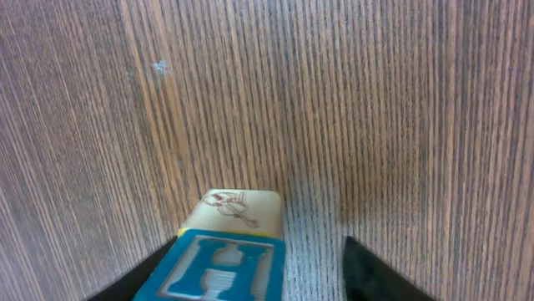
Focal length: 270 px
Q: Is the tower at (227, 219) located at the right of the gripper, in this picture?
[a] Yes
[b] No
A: b
